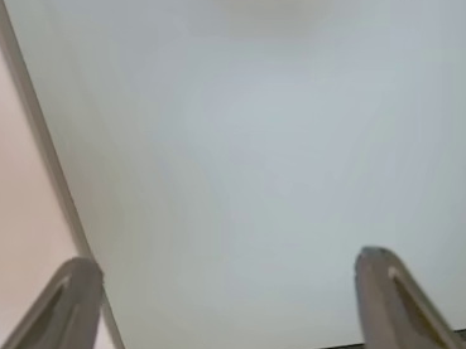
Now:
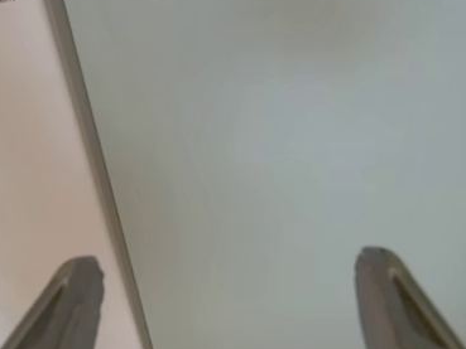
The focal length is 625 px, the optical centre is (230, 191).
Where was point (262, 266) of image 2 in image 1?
[219, 237]
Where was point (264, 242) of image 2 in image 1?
[220, 213]
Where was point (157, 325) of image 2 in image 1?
[119, 304]
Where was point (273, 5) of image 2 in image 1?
out of view
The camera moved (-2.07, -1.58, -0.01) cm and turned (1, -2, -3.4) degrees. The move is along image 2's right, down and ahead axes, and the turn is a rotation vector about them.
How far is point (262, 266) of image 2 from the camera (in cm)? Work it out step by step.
Match in image 1: (219, 237)
Lens distortion: small
Without the rotation = (219, 237) rotated by (-1, 2, 3.4) degrees = (238, 248)
Parallax in x = 238 - 262 = -24 px
Pixels from centre = 238 - 230 = 8 px
Depth = (focal length * move right - pixels from centre * move ahead) / parallax = (625 * (-2.07) - 8 * (-0.01)) / (-24) = (-1293.75 - (-0.08)) / (-24) = -1293.67 / (-24) = 53.9 cm
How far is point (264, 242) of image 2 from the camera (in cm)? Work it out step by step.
Match in image 1: (220, 213)
Lens distortion: small
Without the rotation = (220, 213) rotated by (-1, 2, 3.4) degrees = (240, 224)
Parallax in x = 240 - 264 = -24 px
Pixels from centre = 240 - 230 = 10 px
Depth = (focal length * move right - pixels from centre * move ahead) / parallax = (625 * (-2.07) - 10 * (-0.01)) / (-24) = (-1293.75 - (-0.1)) / (-24) = -1293.65 / (-24) = 53.9 cm
